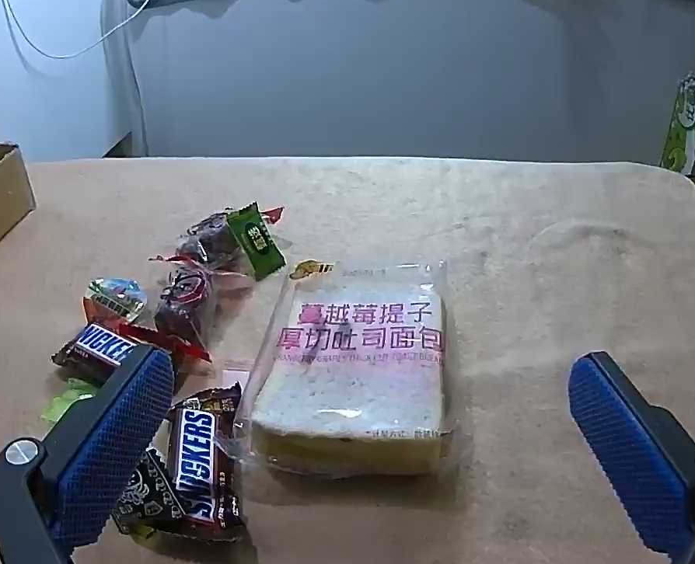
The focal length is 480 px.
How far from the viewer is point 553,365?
24.8cm

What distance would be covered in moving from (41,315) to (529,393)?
12.24 inches

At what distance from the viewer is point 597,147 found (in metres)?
0.84

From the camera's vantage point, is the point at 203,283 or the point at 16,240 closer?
the point at 203,283

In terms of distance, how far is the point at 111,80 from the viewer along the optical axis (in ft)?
2.58

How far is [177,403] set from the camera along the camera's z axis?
0.24 metres

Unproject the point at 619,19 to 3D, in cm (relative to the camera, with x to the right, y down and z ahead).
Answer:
(50.0, -46.6, 67.6)

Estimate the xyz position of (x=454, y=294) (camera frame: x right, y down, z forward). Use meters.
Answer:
(0.068, 0.008, 0.303)

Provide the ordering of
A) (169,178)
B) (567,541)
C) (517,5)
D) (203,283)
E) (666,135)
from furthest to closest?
(666,135) → (517,5) → (169,178) → (203,283) → (567,541)

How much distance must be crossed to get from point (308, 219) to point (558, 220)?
0.20 metres

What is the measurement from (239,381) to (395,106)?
702 millimetres

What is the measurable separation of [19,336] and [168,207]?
0.17 meters

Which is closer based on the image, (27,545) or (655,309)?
(27,545)

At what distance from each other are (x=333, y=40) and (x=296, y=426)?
74.0cm

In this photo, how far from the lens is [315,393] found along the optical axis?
203 millimetres

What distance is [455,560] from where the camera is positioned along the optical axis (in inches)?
6.69

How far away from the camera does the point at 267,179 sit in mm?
425

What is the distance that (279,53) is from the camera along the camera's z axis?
77.6 cm

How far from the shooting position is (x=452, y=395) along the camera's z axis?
23.9cm

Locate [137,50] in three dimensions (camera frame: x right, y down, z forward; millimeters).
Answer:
(-411, -428, 778)

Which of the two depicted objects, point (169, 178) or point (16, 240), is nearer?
point (16, 240)

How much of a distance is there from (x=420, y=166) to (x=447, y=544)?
0.34m

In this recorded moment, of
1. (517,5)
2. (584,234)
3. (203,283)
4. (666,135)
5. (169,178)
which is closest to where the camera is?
(203,283)
